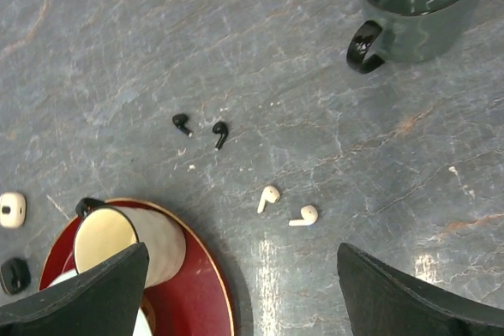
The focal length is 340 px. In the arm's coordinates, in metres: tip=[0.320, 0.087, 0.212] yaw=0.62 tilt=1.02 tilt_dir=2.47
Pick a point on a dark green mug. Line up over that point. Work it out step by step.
Dark green mug: pixel (408, 30)
Where the gripper would land: (326, 241)
Offset right in the picture ≈ 0.080 m
Offset up in the picture ≈ 0.155 m
Picture right, in the arm's axes = (cos(yaw), sin(yaw)) = (cos(0.62), sin(0.62)) = (0.814, 0.581)
Picture up, in the arm's axes = (-sin(yaw), cos(yaw)) = (-0.581, 0.814)
Move = offset right × picture right + offset up × picture up = 0.080 × (0.814, 0.581) + 0.155 × (-0.581, 0.814) = (-0.025, 0.173) m
New position = tip + move = (0.320, 0.087) + (-0.025, 0.173) = (0.295, 0.260) m
Length of the move = √((-0.025)² + 0.173²) = 0.175 m
Lined up to begin with (within 0.02 m)? 0.175 ≥ 0.02, so no
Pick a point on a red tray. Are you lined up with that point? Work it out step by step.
Red tray: pixel (188, 309)
Where the gripper would land: (326, 241)
Offset right in the picture ≈ -0.158 m
Offset up in the picture ≈ -0.077 m
Picture right, in the arm's axes = (cos(yaw), sin(yaw)) = (cos(0.62), sin(0.62)) = (0.814, 0.581)
Picture up, in the arm's axes = (-sin(yaw), cos(yaw)) = (-0.581, 0.814)
Move = offset right × picture right + offset up × picture up = -0.158 × (0.814, 0.581) + (-0.077) × (-0.581, 0.814) = (-0.084, -0.154) m
New position = tip + move = (0.320, 0.087) + (-0.084, -0.154) = (0.236, -0.067) m
Length of the move = √((-0.084)² + (-0.154)²) = 0.175 m
Lined up (within 0.02 m)? 0.175 ≥ 0.02, so no
